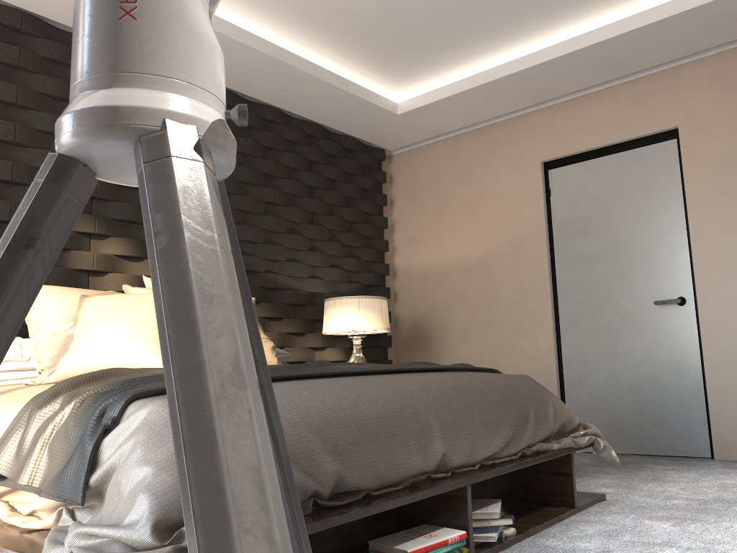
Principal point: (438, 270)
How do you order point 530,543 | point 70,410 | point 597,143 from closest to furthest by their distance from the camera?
point 70,410 → point 530,543 → point 597,143

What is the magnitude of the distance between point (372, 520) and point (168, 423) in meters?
0.89

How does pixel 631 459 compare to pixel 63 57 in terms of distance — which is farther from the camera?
pixel 631 459

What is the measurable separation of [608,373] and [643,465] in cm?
75

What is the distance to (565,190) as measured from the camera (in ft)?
15.1

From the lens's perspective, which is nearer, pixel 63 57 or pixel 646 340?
pixel 63 57

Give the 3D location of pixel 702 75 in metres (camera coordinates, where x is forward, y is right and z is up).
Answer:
(4.04, 1.69, 1.24)

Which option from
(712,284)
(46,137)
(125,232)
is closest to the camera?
(46,137)

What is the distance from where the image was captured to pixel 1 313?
0.35m

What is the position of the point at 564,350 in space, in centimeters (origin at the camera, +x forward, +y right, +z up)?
(449, 90, -57)

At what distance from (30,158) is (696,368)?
154 inches

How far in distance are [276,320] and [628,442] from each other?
2483 mm

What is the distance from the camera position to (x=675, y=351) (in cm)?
403

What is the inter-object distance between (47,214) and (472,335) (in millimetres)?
4611

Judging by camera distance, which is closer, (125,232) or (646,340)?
(125,232)

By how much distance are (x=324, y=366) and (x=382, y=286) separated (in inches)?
109

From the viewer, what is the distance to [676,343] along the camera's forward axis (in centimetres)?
403

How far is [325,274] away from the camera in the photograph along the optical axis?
472 centimetres

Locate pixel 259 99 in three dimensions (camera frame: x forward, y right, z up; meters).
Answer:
(4.38, -1.24, 1.18)

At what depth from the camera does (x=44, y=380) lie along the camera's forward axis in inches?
95.5

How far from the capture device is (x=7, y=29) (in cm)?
317

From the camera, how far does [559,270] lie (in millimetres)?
4577

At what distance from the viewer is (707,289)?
12.8 feet
